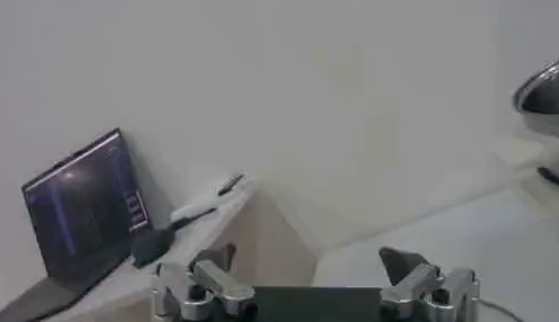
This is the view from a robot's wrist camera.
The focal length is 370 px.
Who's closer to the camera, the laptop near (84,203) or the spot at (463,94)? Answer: Closer: the spot at (463,94)
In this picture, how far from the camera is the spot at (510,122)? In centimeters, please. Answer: Close to 63.7 cm.
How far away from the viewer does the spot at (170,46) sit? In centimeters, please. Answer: About 76.1 cm from the camera.
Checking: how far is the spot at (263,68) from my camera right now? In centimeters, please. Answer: The depth is 72.4 cm.
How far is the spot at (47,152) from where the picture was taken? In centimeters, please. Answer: 92.5 cm.
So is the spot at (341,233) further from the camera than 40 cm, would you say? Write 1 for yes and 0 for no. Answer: 1
